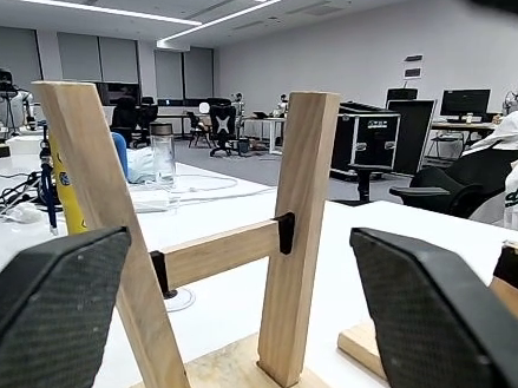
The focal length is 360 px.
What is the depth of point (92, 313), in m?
0.08
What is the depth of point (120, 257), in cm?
9.2
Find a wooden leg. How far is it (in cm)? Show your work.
Position in the image: (305, 169)
Edges: (277, 381), (315, 94)
Span in pixels = sqrt((315 - 277)^2 + (381 - 94)^2) = 290 px
True span ≈ 21.4 cm
Depth = focal length * true span / span in pixels = 360 * 21.4 / 290 = 26.6 cm
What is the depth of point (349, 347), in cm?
32.3
